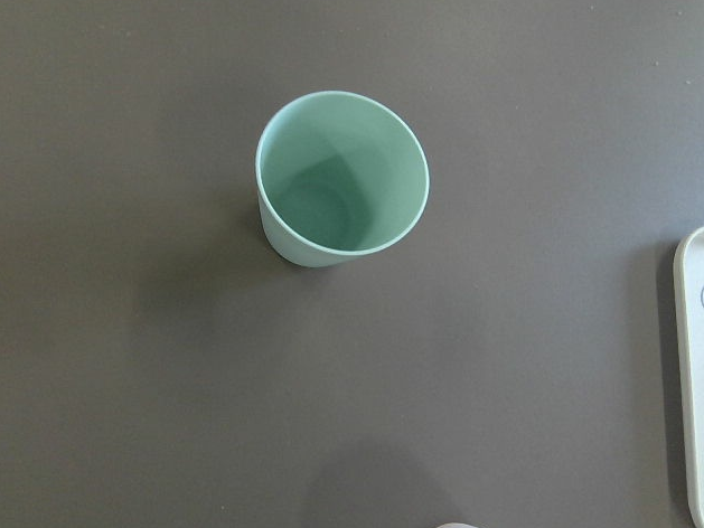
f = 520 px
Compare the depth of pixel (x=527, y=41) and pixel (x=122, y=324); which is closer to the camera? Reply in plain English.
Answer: Of pixel (x=527, y=41) and pixel (x=122, y=324), the one in front from the camera's view is pixel (x=122, y=324).
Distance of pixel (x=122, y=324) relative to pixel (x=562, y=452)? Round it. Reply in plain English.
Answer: Measured point to point, pixel (x=562, y=452) and pixel (x=122, y=324) are 27 cm apart.
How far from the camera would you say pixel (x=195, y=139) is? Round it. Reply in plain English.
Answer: Seen from the camera, pixel (x=195, y=139) lies at a depth of 29 cm.
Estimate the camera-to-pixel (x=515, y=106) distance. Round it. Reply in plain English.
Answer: The camera is separated from pixel (x=515, y=106) by 36 cm.
